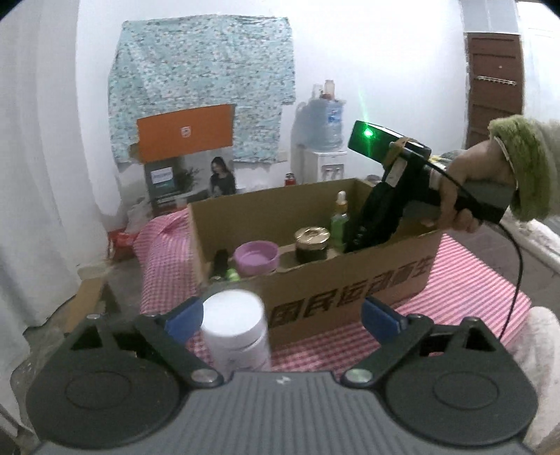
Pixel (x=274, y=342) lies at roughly 0.273 m from the camera.
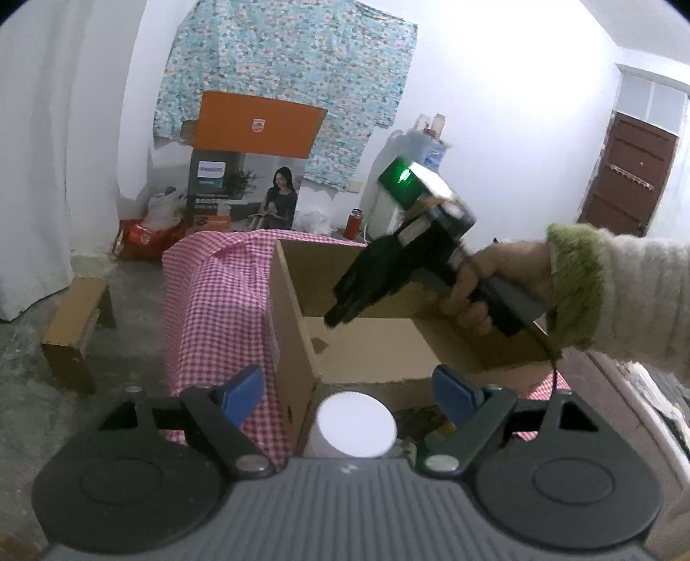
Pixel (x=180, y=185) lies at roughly 1.568 m from the camera.
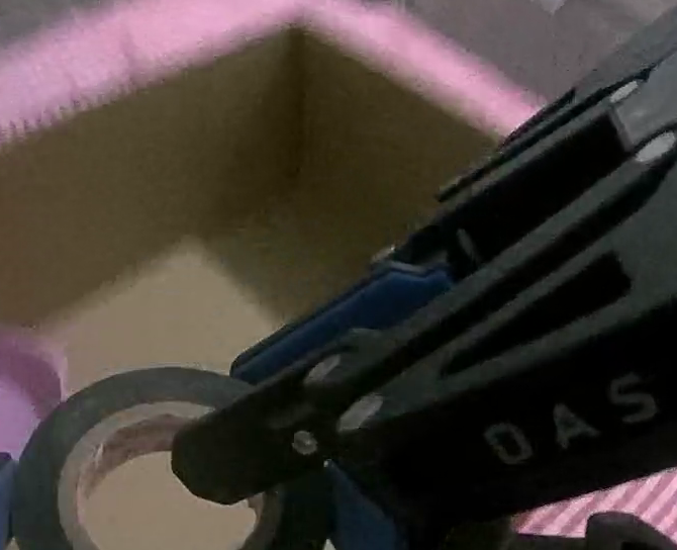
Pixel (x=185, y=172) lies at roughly 0.366 m from the camera.
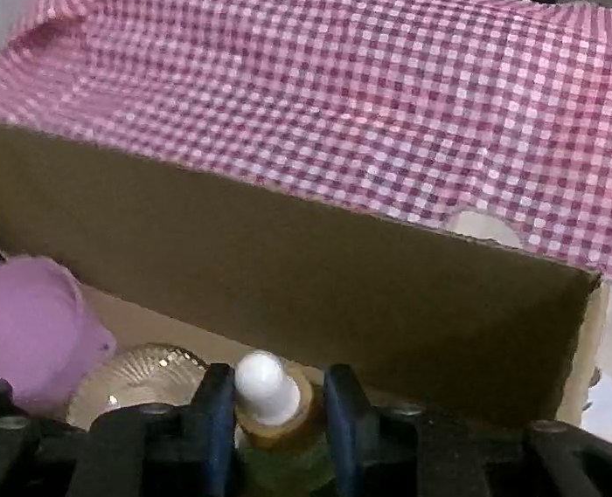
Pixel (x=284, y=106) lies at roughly 0.362 m from the camera.
